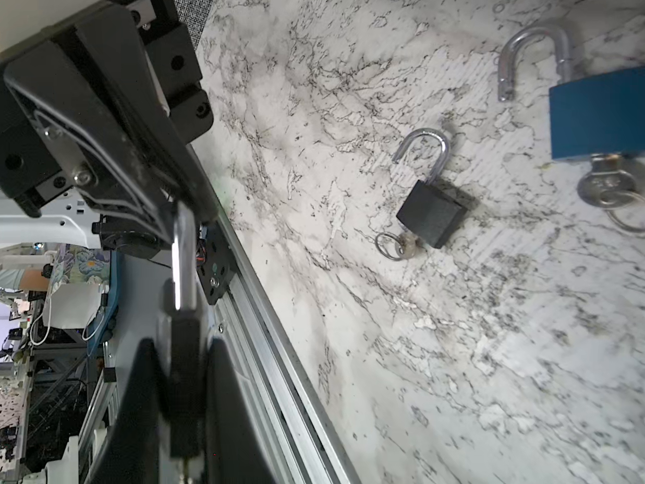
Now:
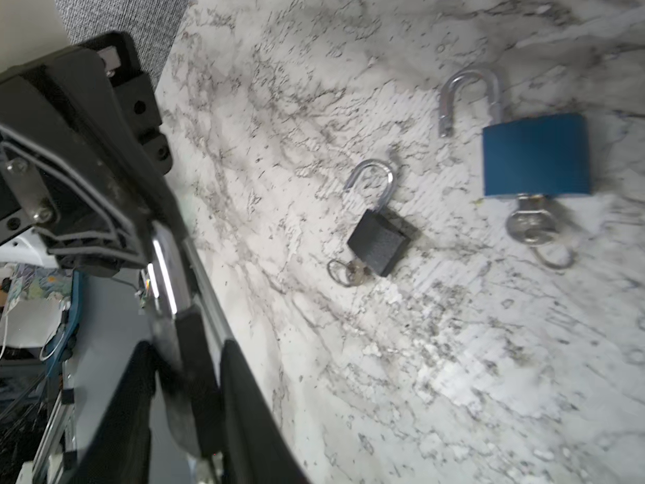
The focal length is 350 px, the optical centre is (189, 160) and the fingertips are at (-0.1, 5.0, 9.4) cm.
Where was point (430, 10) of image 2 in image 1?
out of view
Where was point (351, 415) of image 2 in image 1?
[403, 388]
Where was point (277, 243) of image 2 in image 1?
[320, 220]
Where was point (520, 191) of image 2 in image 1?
[594, 151]
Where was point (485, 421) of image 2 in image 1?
[553, 391]
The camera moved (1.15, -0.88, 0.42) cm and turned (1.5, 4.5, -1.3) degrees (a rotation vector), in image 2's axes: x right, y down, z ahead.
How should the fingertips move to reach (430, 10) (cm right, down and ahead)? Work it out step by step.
In image 1: out of view, so can't triangulate
Depth by eye ≈ 23.2 cm
Right of the camera ≈ 16.0 cm
Down from the camera ≈ -9.3 cm
Offset = (right, down, depth) - fingertips = (16.0, -9.3, 23.2) - (-0.1, 5.0, 9.4) = (16.1, -14.3, 13.8) cm
Between the fingers? no
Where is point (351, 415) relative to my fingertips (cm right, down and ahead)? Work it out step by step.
In image 1: (403, 388)
Lens distortion: small, but non-square pixels can throw off triangulation
Depth by eye ≈ 22.8 cm
Right of the camera ≈ 10.6 cm
Down from the camera ≈ 15.7 cm
Offset = (right, down, depth) - fingertips = (10.6, 15.7, 22.8) - (-0.1, 5.0, 9.4) = (10.7, 10.7, 13.4) cm
Between the fingers? no
